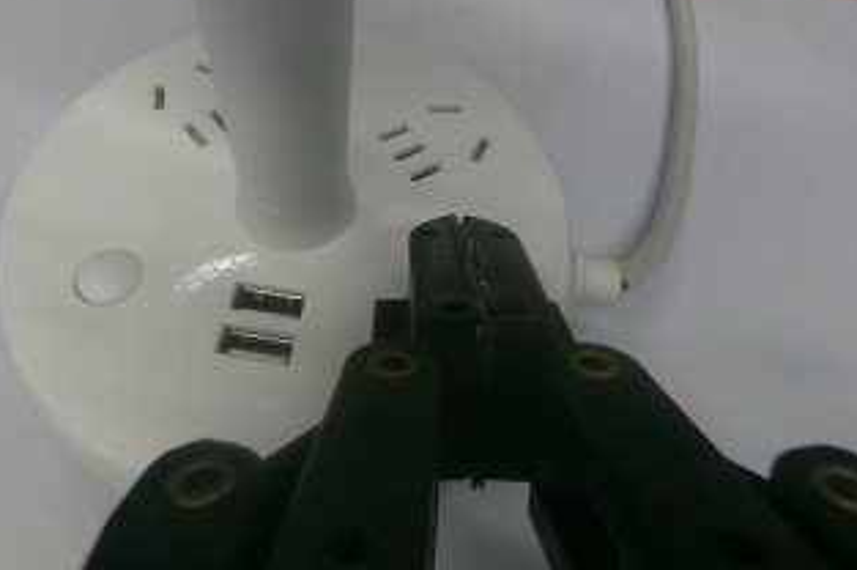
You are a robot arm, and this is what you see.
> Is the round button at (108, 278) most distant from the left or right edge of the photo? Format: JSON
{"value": "right"}
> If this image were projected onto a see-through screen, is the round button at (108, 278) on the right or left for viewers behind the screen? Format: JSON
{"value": "right"}
